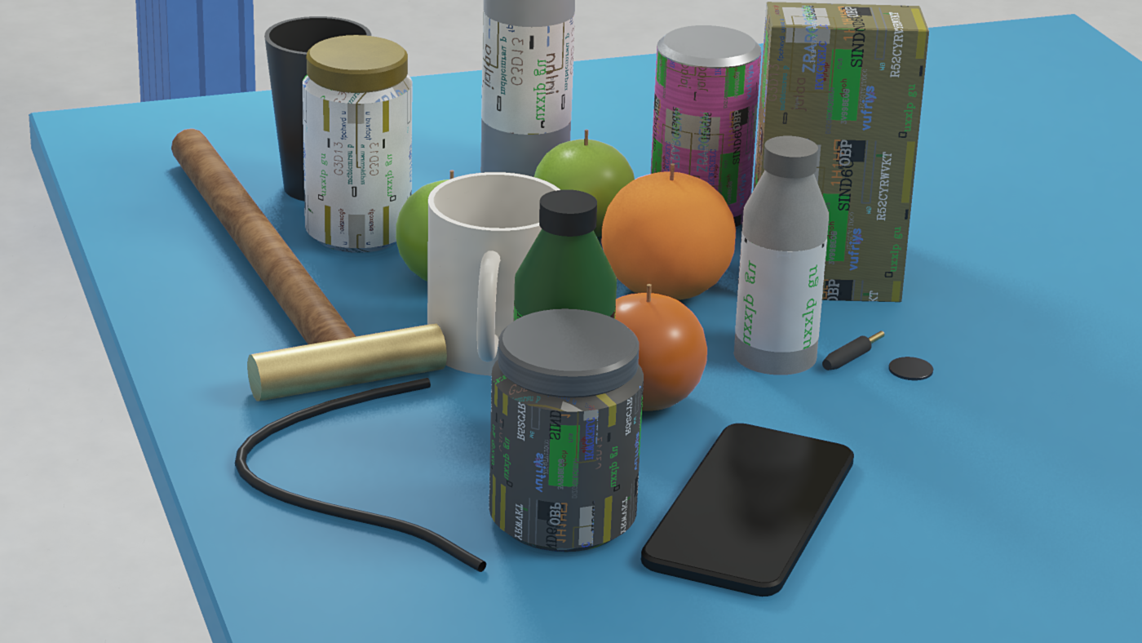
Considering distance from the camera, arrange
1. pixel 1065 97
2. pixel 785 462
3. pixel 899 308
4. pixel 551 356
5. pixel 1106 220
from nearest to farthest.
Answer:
pixel 551 356 → pixel 785 462 → pixel 899 308 → pixel 1106 220 → pixel 1065 97

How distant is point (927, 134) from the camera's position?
1.800 meters

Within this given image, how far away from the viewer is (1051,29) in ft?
6.542

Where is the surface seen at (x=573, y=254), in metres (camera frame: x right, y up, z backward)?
(0.001, 0.035, -1.322)

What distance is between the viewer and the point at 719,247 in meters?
1.522

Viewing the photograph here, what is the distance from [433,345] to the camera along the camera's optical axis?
4.758 feet

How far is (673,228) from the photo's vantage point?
1509 millimetres

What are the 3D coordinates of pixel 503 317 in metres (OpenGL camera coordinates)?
(-0.038, 0.003, -1.447)

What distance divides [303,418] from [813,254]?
0.302 metres

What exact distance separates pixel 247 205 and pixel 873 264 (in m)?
0.391

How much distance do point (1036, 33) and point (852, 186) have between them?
20.37 inches

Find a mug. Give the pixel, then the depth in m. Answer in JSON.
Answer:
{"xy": [479, 259], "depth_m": 1.431}

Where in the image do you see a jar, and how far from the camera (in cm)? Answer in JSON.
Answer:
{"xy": [565, 430], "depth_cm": 126.0}

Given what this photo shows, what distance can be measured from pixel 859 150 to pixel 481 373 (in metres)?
0.264

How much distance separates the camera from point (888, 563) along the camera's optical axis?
1.300 m

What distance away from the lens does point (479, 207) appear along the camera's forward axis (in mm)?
1497

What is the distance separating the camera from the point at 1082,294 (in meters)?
1.582

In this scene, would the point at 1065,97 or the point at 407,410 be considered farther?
the point at 1065,97

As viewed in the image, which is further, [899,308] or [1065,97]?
[1065,97]
